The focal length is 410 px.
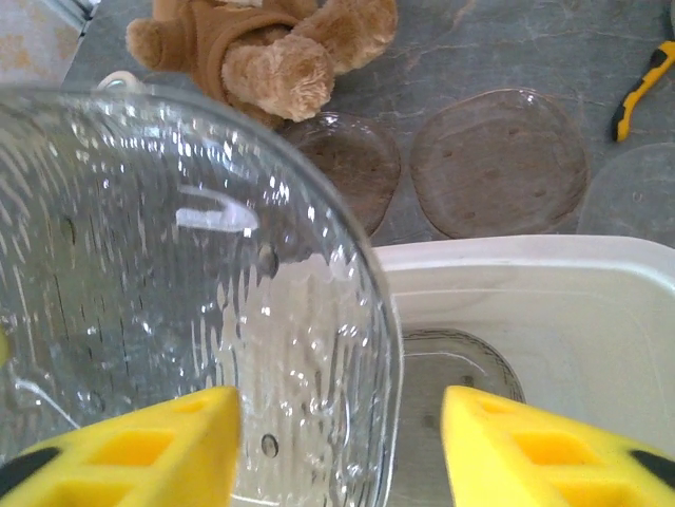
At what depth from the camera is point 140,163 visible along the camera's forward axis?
4.72 inches

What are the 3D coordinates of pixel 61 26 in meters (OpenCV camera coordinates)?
(-0.445, -0.354, 0.649)

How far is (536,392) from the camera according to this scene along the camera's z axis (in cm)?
32.0

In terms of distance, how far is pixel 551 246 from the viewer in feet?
0.592

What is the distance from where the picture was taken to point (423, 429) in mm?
330

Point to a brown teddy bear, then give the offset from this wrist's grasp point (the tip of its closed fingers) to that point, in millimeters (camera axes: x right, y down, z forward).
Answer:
[275, 43], offset (-52, -196, 227)

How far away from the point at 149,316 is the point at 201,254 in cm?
3.3

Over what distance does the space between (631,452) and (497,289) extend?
6.67 inches

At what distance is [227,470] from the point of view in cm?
8.3

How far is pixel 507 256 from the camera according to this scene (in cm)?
18.5

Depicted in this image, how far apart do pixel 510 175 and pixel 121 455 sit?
37.1 cm

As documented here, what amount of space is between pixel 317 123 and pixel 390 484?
1.154 ft

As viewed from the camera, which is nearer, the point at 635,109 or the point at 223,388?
the point at 223,388

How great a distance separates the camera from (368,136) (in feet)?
1.393

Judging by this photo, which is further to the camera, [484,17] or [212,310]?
[484,17]

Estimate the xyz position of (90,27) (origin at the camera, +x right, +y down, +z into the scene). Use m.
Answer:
(-0.376, -0.332, 0.611)

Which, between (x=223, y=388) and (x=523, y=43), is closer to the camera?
(x=223, y=388)

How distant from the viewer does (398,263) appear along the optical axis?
198mm
